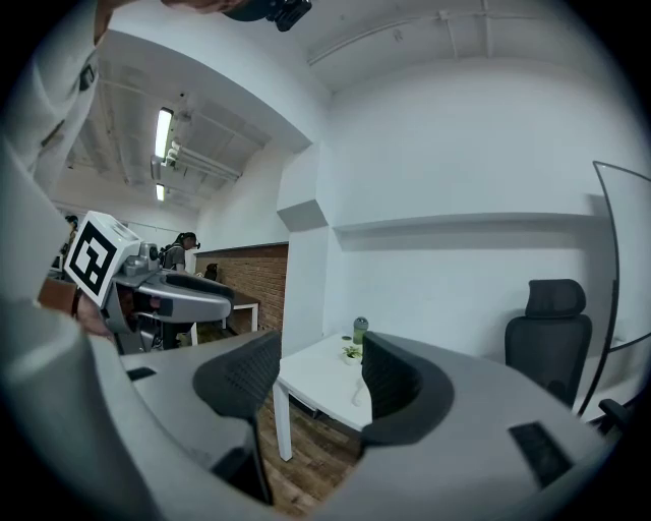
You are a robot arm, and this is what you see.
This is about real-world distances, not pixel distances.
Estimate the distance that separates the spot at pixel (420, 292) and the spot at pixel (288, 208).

102.0 cm

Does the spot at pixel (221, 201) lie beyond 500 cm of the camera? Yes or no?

No

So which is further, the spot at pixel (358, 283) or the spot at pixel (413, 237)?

The spot at pixel (358, 283)

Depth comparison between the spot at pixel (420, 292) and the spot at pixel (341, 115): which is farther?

The spot at pixel (341, 115)

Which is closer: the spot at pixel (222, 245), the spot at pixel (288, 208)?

The spot at pixel (288, 208)

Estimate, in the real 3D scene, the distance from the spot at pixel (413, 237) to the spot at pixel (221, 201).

358.7 cm

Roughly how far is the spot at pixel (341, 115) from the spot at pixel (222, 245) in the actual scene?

256.9 cm

